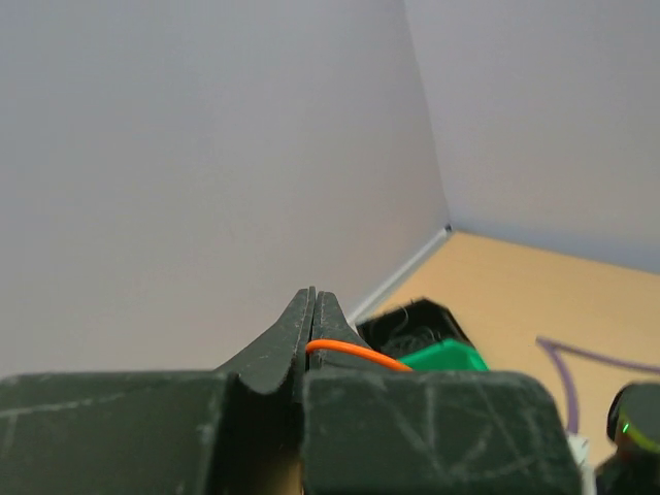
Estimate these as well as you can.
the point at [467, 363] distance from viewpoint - 0.67 m
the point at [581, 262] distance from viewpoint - 0.81 m
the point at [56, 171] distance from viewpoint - 0.50 m
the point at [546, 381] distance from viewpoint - 0.63 m
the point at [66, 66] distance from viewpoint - 0.48 m
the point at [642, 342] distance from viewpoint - 0.63 m
